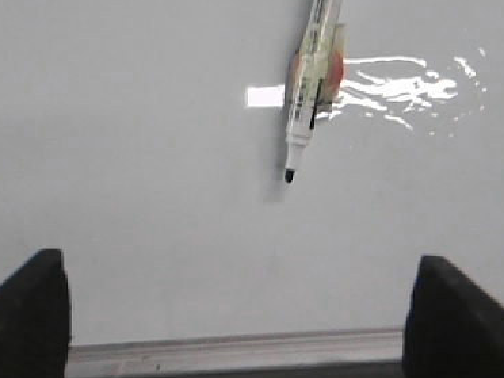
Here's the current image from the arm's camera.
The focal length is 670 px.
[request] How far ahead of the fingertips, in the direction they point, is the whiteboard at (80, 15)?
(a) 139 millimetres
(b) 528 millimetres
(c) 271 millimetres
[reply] c
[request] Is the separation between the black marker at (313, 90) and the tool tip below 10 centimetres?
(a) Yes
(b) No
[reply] b
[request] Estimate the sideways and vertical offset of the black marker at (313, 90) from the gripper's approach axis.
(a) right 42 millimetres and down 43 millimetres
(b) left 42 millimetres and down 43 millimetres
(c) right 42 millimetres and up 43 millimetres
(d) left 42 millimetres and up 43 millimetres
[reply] a
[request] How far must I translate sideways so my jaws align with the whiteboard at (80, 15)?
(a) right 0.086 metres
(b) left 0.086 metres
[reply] b
